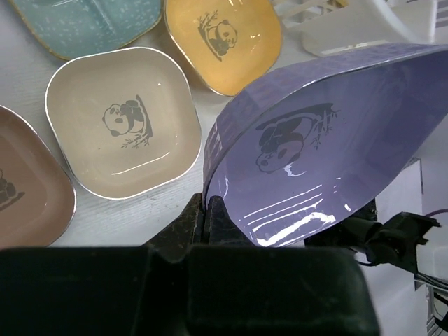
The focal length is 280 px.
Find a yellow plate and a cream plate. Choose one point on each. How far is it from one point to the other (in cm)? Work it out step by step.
Yellow plate: at (229, 38), depth ≈ 36.0 cm
Cream plate: at (122, 115), depth ≈ 30.7 cm
Gap across the image ≈ 16.6 cm
Depth gap = 36.0 − 30.7 = 5.3 cm
Distance = √(gap across the image² + depth gap²) = √(16.6² + 5.3²) = 17.4 cm
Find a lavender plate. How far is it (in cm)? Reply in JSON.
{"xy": [318, 136], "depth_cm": 17.4}
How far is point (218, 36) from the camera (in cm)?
35.3
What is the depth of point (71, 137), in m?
0.285
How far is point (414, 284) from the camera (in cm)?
71.6
